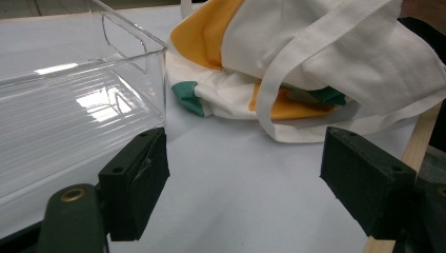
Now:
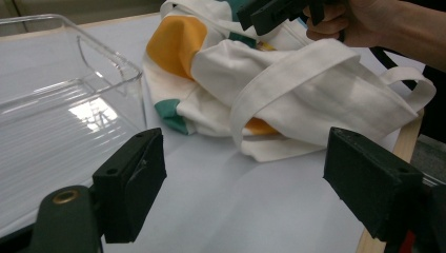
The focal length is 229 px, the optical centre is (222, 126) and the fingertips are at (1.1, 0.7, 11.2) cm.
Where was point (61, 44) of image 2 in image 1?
[84, 26]
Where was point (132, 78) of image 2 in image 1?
[155, 51]
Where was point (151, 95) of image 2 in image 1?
[169, 78]
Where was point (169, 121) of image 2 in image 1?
[186, 102]
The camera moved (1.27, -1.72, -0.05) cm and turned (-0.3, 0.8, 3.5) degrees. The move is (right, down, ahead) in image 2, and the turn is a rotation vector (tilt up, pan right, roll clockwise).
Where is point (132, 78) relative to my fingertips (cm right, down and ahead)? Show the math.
Same point in image 1: (155, 51)
Lens distortion: small
Corrected for the turn = (155, 51) rotated by (0.3, -0.8, -3.5) degrees = (147, 54)
Disparity in y = 54 - 78 = -24 px
Pixels from centre = 54 - 126 = -72 px
Depth = (focal length * move down - pixels from centre * move ahead) / disparity = (229 * (-1.72) - (-72) * (-0.05)) / (-24) = (-393.88 - 3.6) / (-24) = -397.48 / (-24) = 16.6 cm
Right of the camera = (x - centre x) * depth / focal length = (132 - 222) * 16.6 / 229 = -6.5 cm
Down from the camera = (y - centre y) * depth / focal length = (78 - 126) * 16.6 / 229 = -3.5 cm
Offset = (right, down, depth) - fingertips = (-6.5, -3.5, 16.6) - (1.1, 0.7, 11.2) = (-7.6, -4.2, 5.4) cm
Is that point where the fingertips would close? no
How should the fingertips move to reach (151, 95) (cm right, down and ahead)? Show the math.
Same point in image 1: (169, 78)
Lens distortion: small
Corrected for the turn = (169, 78) rotated by (0.3, -0.8, -3.5) degrees = (163, 80)
Disparity in y = 80 - 95 = -15 px
Pixels from centre = 80 - 126 = -46 px
Depth = (focal length * move down - pixels from centre * move ahead) / disparity = (229 * (-1.72) - (-46) * (-0.05)) / (-15) = (-393.88 - 2.3) / (-15) = -396.18 / (-15) = 26.4 cm
Right of the camera = (x - centre x) * depth / focal length = (151 - 222) * 26.4 / 229 = -8.2 cm
Down from the camera = (y - centre y) * depth / focal length = (95 - 126) * 26.4 / 229 = -3.6 cm
Offset = (right, down, depth) - fingertips = (-8.2, -3.6, 26.4) - (1.1, 0.7, 11.2) = (-9.3, -4.3, 15.2) cm
Is that point where the fingertips would close? no
